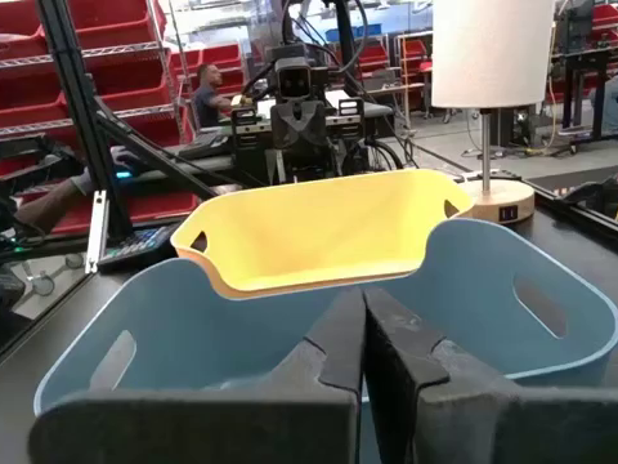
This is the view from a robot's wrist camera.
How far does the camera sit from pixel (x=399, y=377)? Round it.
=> 0.07 meters
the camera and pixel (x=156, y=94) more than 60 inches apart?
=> Yes
